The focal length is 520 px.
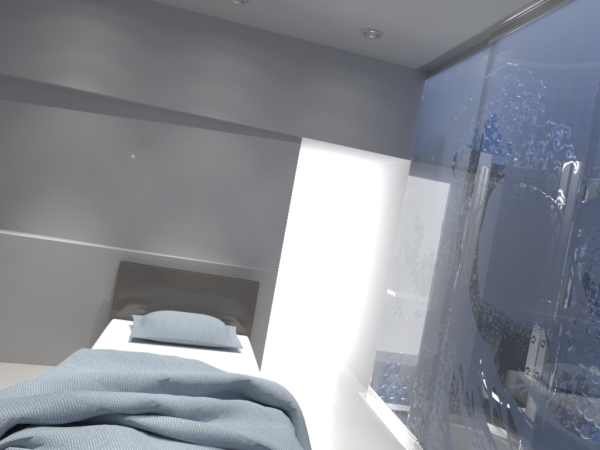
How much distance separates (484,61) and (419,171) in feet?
3.27

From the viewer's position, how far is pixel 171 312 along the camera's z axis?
3500 millimetres

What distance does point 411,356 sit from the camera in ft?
12.1

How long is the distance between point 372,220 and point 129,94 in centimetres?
250

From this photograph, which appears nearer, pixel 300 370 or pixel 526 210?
pixel 526 210

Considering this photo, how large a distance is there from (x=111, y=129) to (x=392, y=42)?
2186 mm

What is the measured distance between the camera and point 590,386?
2034mm

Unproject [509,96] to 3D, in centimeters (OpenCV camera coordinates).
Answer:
(121, -74, 300)

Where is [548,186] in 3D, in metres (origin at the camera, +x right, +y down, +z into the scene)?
(1.21, -0.19, 2.52)

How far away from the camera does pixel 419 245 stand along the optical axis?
390cm

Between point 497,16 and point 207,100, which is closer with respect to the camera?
point 497,16

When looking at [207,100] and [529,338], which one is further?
[207,100]

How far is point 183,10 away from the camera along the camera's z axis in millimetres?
3889

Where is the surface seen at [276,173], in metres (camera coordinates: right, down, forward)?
(-0.18, -0.41, 4.15)

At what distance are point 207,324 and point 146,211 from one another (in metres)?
1.08

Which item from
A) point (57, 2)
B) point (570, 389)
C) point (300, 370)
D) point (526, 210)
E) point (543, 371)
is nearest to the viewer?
point (570, 389)

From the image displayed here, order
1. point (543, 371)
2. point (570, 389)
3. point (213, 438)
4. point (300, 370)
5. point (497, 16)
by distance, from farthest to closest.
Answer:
1. point (300, 370)
2. point (497, 16)
3. point (543, 371)
4. point (570, 389)
5. point (213, 438)

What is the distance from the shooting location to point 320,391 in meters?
4.24

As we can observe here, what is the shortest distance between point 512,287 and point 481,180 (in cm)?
76

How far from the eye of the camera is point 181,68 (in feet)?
12.8

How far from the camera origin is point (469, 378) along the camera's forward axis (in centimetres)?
290

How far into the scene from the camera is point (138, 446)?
182cm

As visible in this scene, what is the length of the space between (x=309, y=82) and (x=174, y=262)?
5.77 feet
